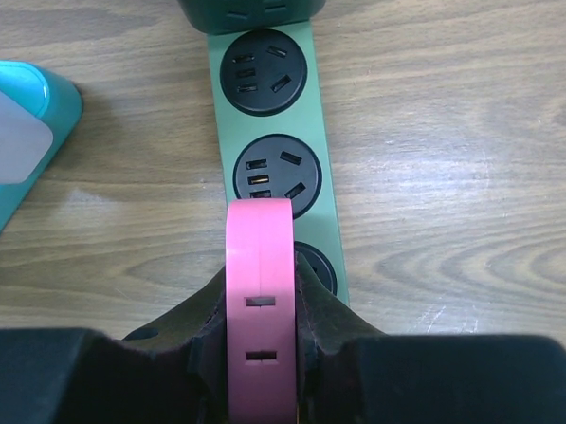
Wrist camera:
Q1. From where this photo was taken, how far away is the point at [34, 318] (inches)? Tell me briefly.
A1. Looks like 7.6 inches.

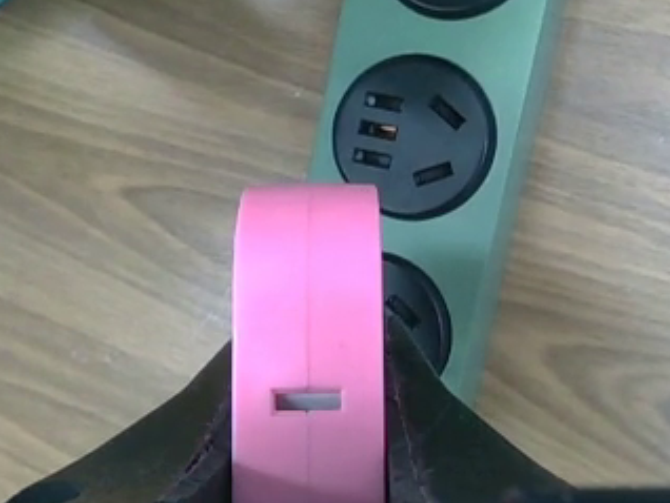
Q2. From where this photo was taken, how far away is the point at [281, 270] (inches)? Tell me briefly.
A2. Looks like 3.9 inches.

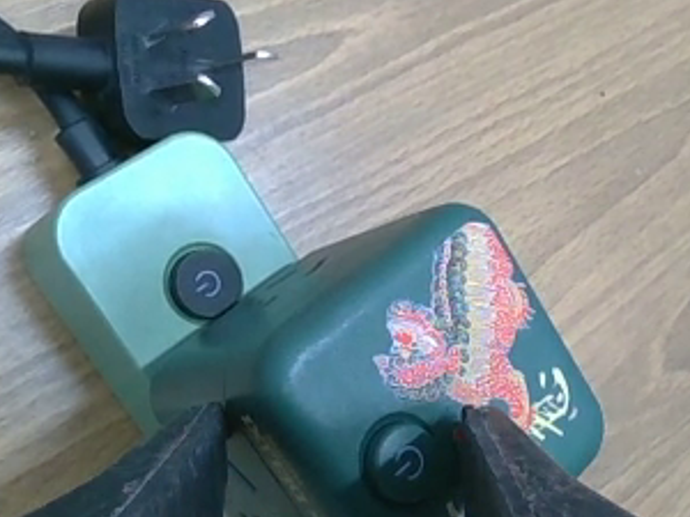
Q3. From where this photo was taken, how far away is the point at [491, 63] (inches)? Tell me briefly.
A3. Looks like 11.0 inches.

